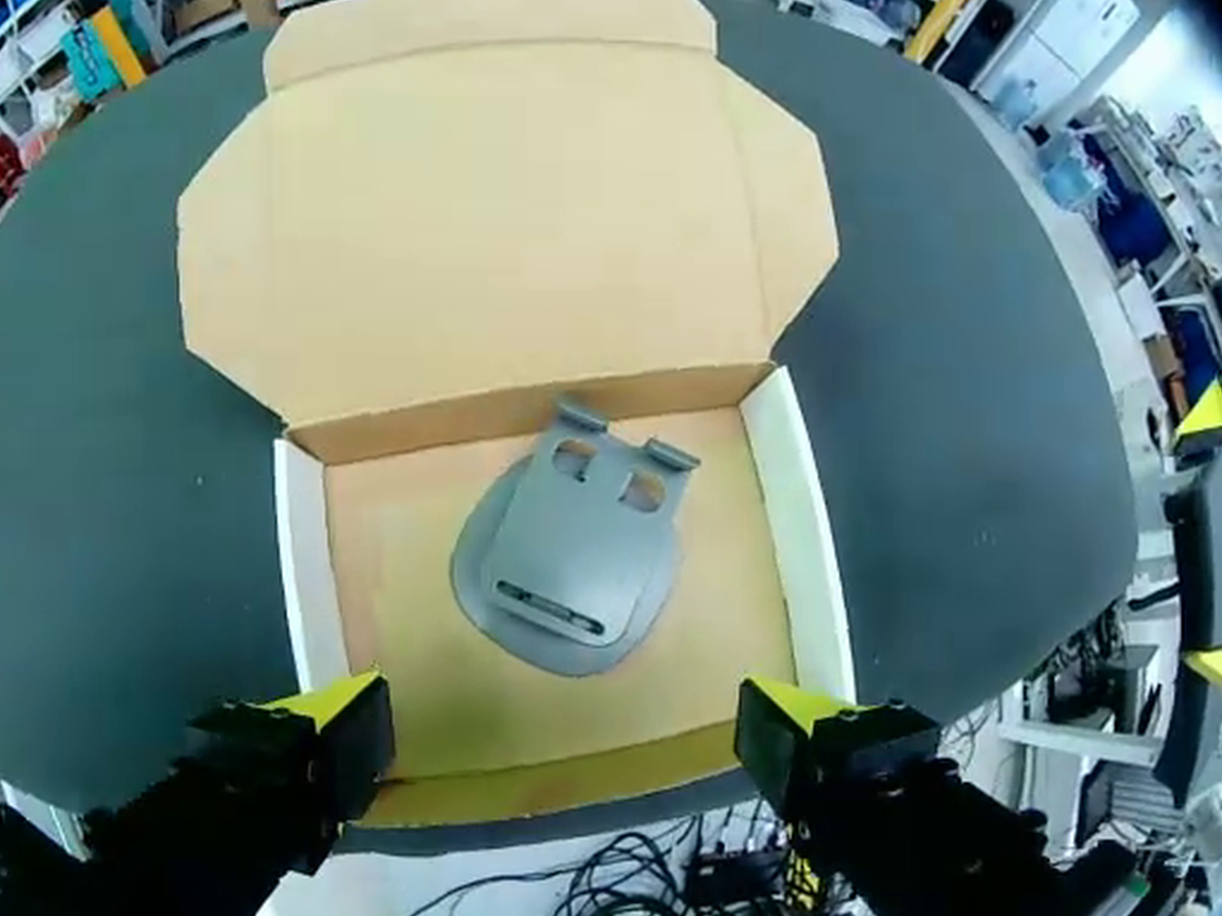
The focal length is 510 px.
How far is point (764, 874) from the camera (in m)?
0.759
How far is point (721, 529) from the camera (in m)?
0.204
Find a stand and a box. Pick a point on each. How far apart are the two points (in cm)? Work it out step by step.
Stand: pixel (567, 568), depth ≈ 17.7 cm
Box: pixel (792, 515), depth ≈ 18.5 cm
Difference across the image ≈ 9.0 cm
Depth difference = 18.5 − 17.7 = 0.8 cm
Straight-line distance = √(difference across the image² + depth difference²) = √(9.0² + 0.8²) = 9.0 cm
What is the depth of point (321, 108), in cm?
12.8
